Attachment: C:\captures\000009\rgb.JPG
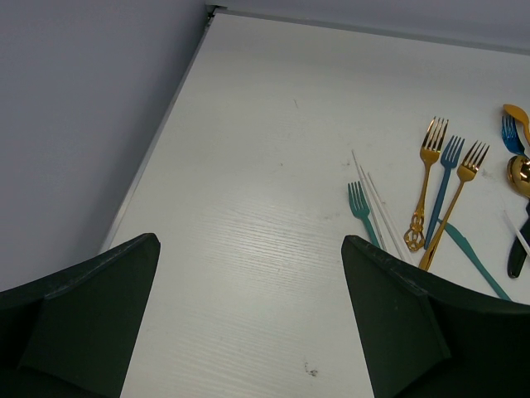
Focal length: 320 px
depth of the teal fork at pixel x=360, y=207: 17.0 inches.
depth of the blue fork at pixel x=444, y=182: 17.3 inches.
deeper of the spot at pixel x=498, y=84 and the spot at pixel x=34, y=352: The spot at pixel x=498, y=84.
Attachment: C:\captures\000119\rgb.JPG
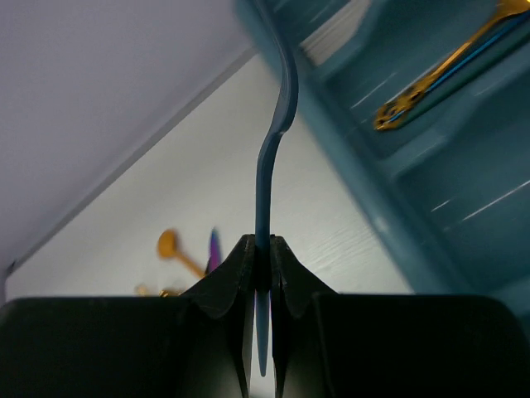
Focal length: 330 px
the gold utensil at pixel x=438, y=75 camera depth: 11.7 inches.
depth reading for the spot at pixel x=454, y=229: 10.5 inches.
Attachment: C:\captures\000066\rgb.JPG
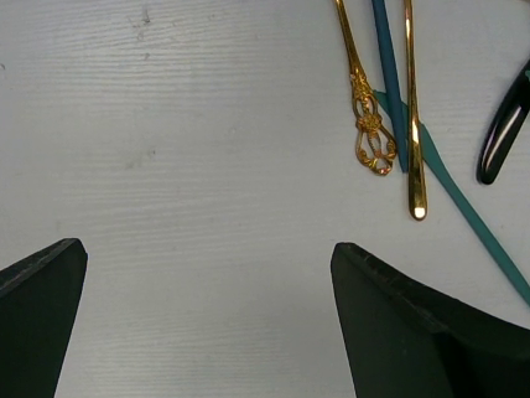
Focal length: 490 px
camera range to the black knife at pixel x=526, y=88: 12.2 inches.
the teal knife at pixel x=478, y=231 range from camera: 12.6 inches.
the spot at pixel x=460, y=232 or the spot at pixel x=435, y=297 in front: The spot at pixel x=435, y=297.
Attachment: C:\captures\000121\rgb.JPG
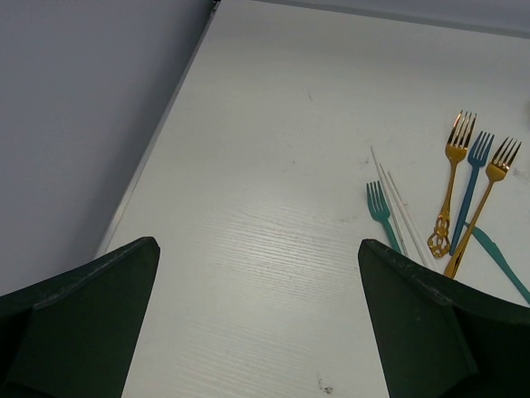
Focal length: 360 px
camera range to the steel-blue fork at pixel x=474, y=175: 17.3 inches.
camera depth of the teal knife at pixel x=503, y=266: 15.3 inches.
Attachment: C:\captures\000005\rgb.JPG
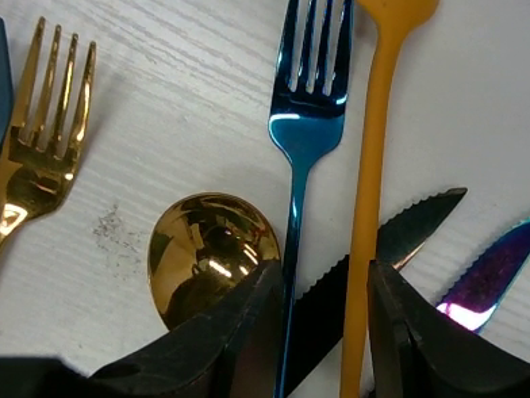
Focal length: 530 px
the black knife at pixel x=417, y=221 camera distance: 6.6 inches.
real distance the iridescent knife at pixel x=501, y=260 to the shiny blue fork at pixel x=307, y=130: 3.0 inches.
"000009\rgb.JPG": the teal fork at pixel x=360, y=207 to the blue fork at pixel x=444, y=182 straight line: 4.9 inches.
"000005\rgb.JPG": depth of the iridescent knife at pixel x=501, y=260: 6.5 inches.
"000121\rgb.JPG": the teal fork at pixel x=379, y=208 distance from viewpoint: 16.9 inches.
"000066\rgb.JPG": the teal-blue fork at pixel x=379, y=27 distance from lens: 11.9 inches.
